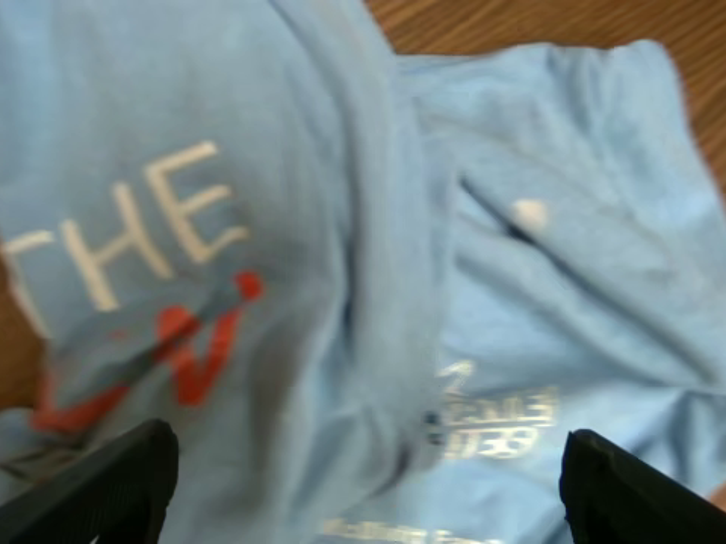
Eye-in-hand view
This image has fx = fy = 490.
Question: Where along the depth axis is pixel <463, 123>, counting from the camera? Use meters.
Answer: 0.194 meters

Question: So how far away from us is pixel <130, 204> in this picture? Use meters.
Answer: 0.157 meters

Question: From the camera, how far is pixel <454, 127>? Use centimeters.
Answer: 17.6 centimeters

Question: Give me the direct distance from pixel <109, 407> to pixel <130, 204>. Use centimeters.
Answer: 6.5 centimeters

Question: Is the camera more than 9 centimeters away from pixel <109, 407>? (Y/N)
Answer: Y

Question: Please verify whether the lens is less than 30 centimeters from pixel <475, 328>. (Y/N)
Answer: Y

